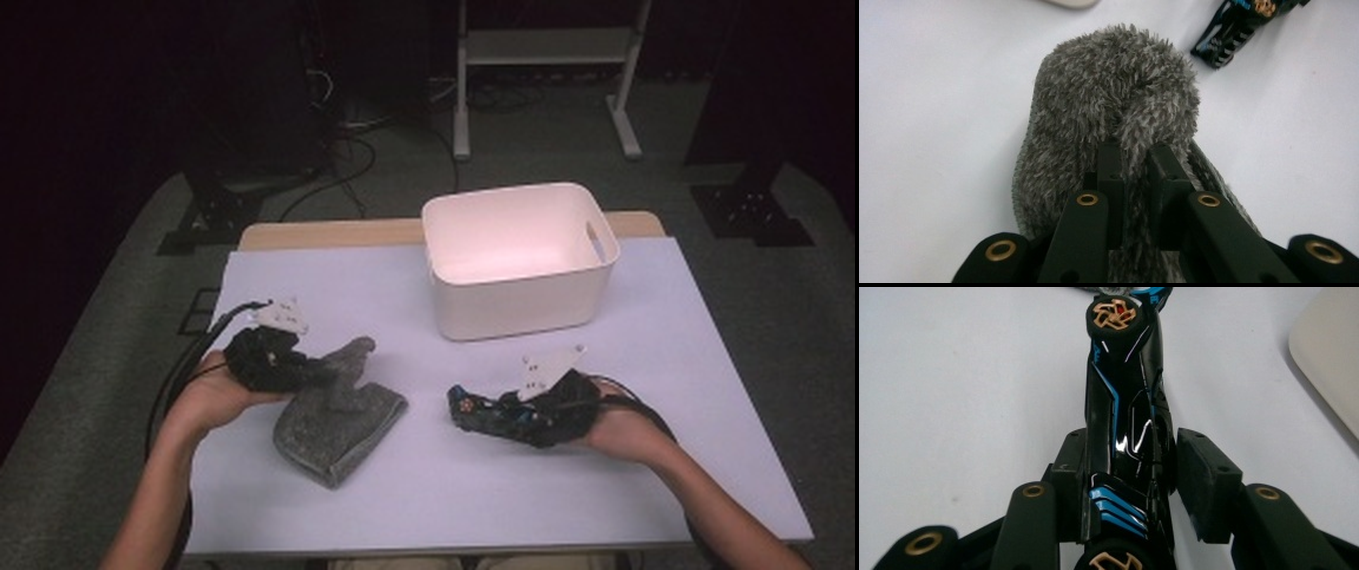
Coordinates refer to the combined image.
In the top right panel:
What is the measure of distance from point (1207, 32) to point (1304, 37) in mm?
120

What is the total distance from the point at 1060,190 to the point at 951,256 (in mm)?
130

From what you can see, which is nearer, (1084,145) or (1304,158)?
(1084,145)

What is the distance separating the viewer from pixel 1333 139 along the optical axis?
8.85 inches

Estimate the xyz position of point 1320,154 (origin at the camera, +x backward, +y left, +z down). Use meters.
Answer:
(-0.218, -0.182, 0.012)

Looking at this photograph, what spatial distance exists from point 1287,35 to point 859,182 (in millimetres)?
404

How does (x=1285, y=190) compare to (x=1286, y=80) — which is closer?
(x=1285, y=190)

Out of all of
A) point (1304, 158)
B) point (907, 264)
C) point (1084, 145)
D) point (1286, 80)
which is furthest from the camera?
point (1286, 80)

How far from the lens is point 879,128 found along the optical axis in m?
0.20

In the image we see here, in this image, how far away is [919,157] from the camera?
196 mm

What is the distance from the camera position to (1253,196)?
20.1 centimetres

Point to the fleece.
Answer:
(1118, 100)

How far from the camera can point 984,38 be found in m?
0.24

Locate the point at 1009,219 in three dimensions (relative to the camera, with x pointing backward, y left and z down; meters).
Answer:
(-0.183, 0.072, 0.056)

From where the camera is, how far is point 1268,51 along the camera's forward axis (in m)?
0.26

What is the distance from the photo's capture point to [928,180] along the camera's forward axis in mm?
190

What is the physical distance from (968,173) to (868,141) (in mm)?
85

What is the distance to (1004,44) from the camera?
9.44 inches
